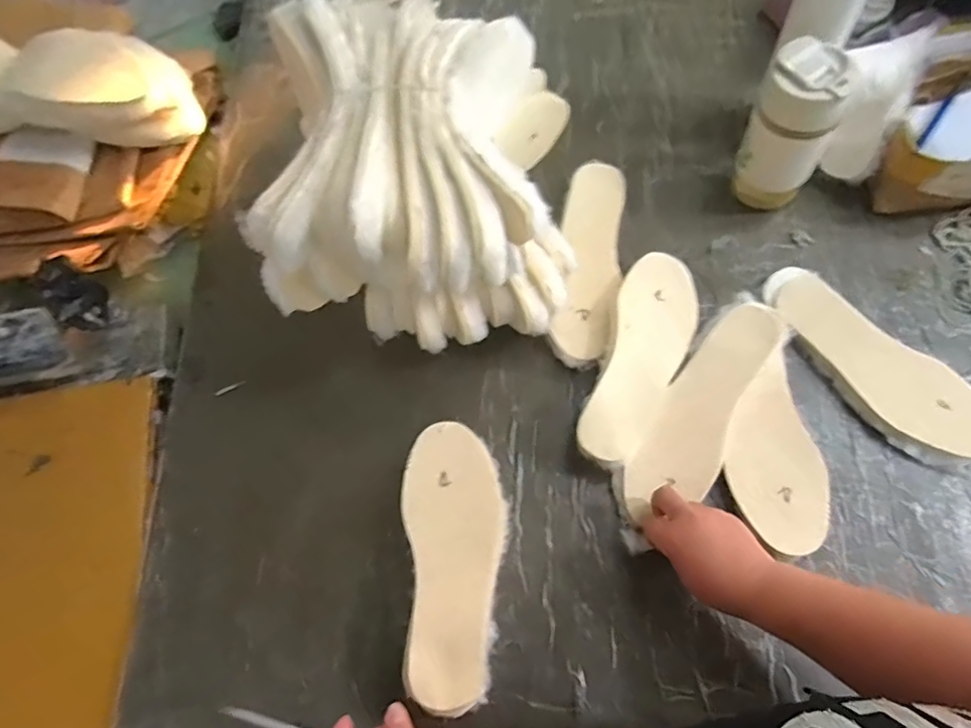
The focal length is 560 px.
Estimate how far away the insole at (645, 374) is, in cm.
59.6
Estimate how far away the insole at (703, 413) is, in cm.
56.9
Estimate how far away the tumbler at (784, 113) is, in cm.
60.3
